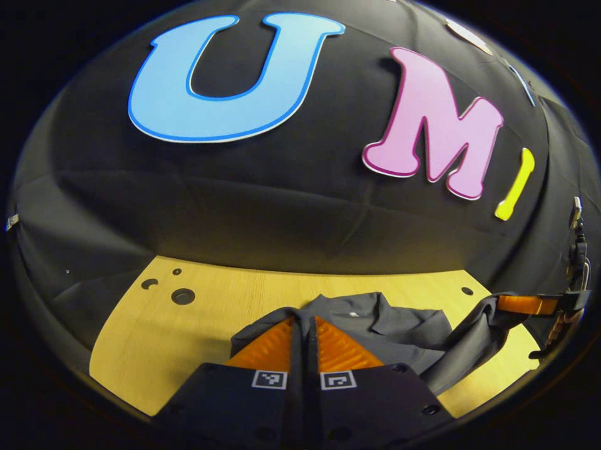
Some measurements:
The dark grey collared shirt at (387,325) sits 35 centimetres from the camera.
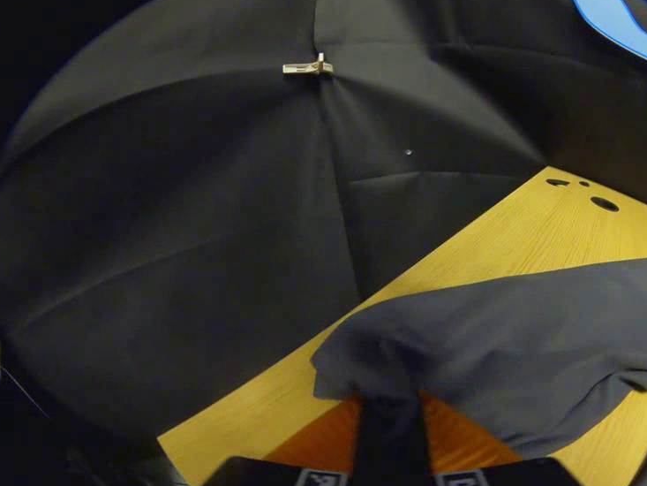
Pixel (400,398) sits 12 centimetres from the camera.
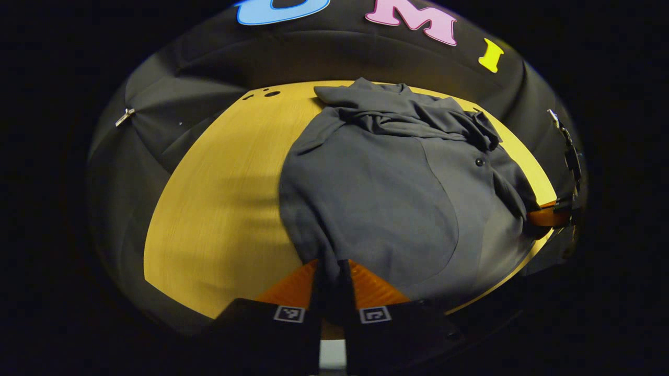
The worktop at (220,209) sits 18 centimetres from the camera.
